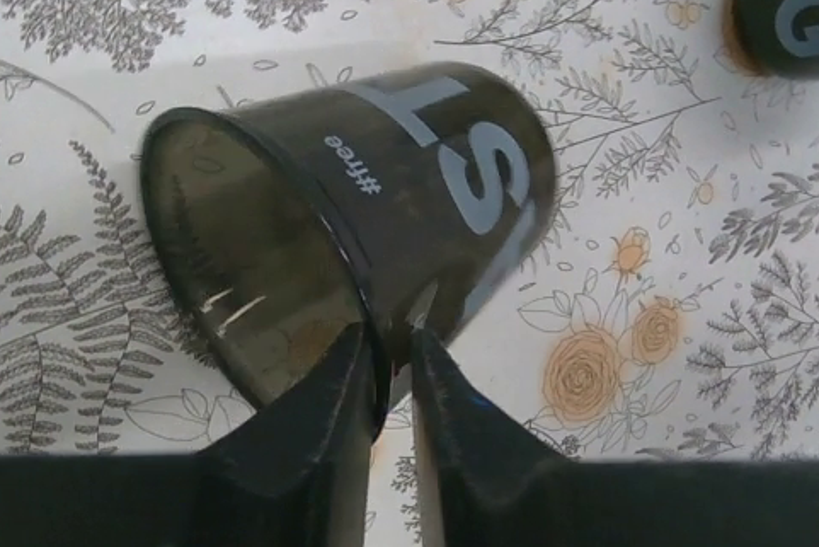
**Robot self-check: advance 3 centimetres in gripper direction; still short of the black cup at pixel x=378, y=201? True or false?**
False

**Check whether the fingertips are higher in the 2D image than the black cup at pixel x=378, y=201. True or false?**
False

